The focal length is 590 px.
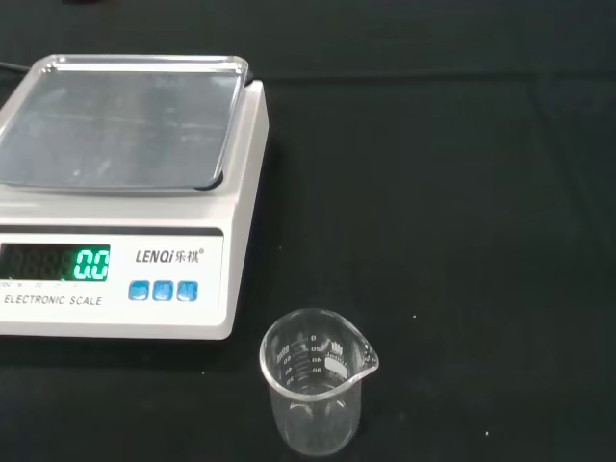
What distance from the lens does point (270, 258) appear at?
440 millimetres

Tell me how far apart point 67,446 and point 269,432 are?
118mm

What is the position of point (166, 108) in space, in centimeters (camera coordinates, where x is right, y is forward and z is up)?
(-11.1, 45.7, 9.6)

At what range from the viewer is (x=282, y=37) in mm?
660

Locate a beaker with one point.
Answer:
(316,386)

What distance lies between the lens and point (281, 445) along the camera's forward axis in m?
0.343

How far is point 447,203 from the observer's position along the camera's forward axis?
473 mm

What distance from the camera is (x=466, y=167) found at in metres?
0.501

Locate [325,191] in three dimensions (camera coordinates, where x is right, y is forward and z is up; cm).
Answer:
(1.2, 48.8, 3.4)

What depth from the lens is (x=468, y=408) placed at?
35.4cm

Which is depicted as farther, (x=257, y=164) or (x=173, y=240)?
(x=257, y=164)

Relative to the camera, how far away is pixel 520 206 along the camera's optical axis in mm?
468

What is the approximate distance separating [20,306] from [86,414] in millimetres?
86

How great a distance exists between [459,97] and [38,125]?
0.373 meters

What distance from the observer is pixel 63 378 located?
1.240 ft

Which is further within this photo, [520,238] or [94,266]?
[520,238]

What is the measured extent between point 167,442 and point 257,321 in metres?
0.095

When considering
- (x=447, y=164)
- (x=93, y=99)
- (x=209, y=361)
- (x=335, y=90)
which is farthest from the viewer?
(x=335, y=90)
